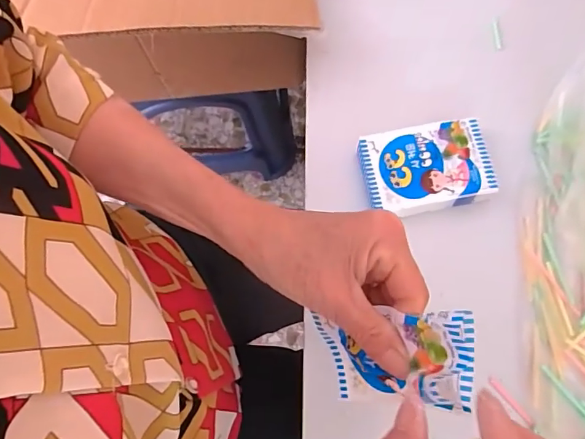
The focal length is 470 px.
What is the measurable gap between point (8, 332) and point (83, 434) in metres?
0.06

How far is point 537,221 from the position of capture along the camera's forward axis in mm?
400

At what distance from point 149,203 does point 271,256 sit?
0.336ft

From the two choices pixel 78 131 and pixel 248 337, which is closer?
pixel 78 131

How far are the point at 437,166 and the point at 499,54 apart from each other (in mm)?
139

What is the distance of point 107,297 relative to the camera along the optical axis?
249mm

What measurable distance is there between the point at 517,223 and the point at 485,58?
160mm

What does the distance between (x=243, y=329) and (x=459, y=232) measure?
29.8cm

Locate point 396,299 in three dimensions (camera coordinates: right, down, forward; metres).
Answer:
(0.057, 0.044, 0.258)

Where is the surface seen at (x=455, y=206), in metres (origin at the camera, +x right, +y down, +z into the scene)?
(0.143, -0.012, 0.413)

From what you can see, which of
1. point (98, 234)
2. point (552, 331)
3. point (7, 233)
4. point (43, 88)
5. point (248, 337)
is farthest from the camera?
point (248, 337)

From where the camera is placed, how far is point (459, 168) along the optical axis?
0.40m

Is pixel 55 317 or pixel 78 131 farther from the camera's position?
pixel 78 131

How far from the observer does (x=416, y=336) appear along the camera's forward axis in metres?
0.24

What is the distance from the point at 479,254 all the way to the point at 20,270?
33.6cm

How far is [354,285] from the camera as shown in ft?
0.82

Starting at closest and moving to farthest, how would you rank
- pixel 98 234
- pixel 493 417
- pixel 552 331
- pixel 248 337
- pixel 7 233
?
1. pixel 493 417
2. pixel 7 233
3. pixel 98 234
4. pixel 552 331
5. pixel 248 337

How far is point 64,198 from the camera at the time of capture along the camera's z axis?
0.23 metres

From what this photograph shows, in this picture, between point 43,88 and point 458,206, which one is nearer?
point 43,88

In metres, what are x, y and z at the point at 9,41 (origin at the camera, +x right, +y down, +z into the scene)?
(-0.162, -0.102, 0.268)

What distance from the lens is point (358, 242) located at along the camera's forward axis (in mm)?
251

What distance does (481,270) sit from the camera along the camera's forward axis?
0.39m

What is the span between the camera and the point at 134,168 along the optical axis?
297 mm
